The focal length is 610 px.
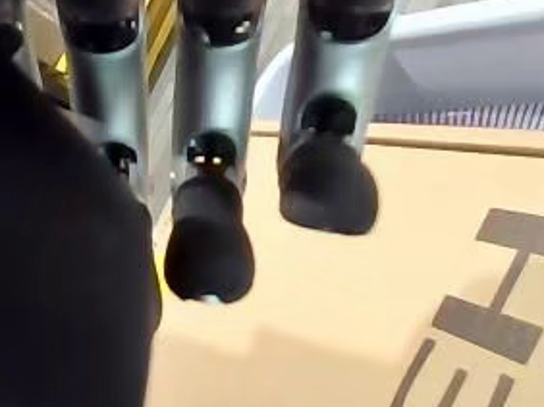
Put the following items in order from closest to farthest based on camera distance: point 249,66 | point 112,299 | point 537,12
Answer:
1. point 112,299
2. point 249,66
3. point 537,12

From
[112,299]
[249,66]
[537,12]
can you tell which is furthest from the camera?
[537,12]

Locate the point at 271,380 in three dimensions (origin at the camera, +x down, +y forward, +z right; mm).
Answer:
(88, 304, 0)

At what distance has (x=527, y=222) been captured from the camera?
24.6 centimetres

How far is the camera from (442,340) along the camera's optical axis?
0.251 metres

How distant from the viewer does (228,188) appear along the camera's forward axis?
0.416 feet

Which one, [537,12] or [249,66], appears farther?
[537,12]

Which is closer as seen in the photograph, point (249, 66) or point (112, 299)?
point (112, 299)

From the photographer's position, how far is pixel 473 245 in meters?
0.257

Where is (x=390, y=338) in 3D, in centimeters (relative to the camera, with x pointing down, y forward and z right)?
(5.6, 26.6, 4.7)

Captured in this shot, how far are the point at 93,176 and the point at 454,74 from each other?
37.4 cm

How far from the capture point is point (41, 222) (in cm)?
6.9

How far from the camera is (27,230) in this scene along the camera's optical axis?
0.067m

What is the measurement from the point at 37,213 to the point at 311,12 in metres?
0.059

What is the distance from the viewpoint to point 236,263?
0.372ft

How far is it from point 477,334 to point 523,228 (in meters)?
0.041

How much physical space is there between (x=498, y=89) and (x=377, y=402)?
0.223 m

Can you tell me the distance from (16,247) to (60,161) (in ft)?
0.043

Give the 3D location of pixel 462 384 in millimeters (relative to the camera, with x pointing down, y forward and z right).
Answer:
(65, 238, 65)

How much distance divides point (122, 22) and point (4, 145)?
1.38 inches

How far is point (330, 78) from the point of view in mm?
119

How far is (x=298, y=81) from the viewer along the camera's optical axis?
0.398ft
